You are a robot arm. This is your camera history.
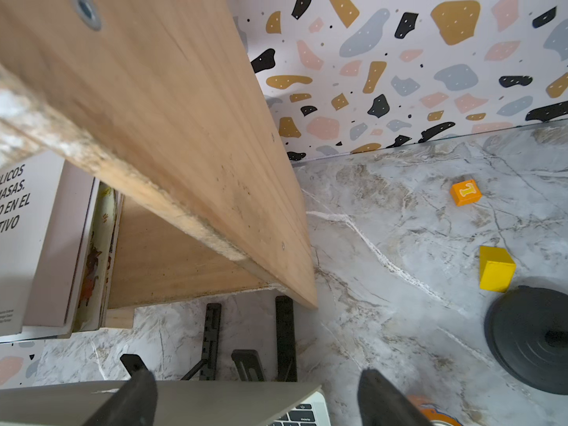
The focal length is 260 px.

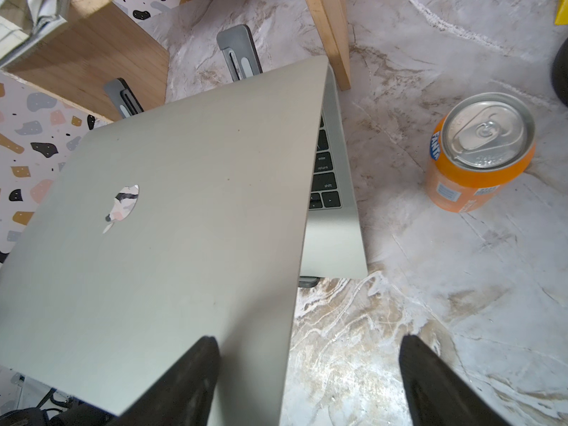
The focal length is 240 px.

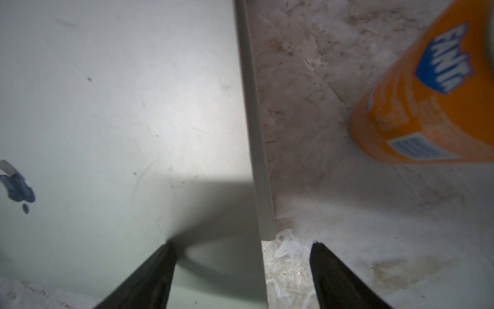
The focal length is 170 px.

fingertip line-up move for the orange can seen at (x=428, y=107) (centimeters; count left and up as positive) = (-7.3, 7.2)
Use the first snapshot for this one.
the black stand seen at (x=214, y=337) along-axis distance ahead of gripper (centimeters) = 27.7
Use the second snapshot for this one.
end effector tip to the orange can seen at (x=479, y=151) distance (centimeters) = 16.2
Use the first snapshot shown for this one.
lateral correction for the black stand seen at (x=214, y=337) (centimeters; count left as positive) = 8.2
